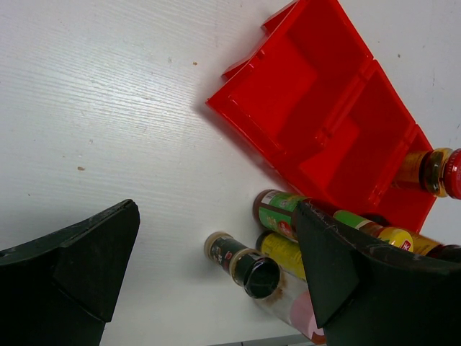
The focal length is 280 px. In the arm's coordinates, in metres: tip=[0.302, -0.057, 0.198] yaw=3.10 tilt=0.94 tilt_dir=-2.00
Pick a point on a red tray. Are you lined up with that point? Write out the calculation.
Red tray: pixel (311, 99)
Where the gripper would land, going straight down: (143, 184)
Error right in the picture ≈ 0.206 m
Error up in the picture ≈ 0.108 m
Picture right, in the arm's axes = (cos(yaw), sin(yaw)) = (cos(3.10), sin(3.10)) = (-0.999, 0.042)
Picture up, in the arm's axes = (-sin(yaw), cos(yaw)) = (-0.042, -0.999)
Move = error right · picture right + error up · picture up = 0.206 · (-0.999, 0.042) + 0.108 · (-0.042, -0.999) = (-0.210, -0.099) m
New position = tip + move = (0.302, -0.057) + (-0.210, -0.099) = (0.092, -0.156) m
Distance to move = √((-0.210)² + (-0.099)²) = 0.232 m
Lined up (within 0.02 m)? 0.232 ≥ 0.02, so no
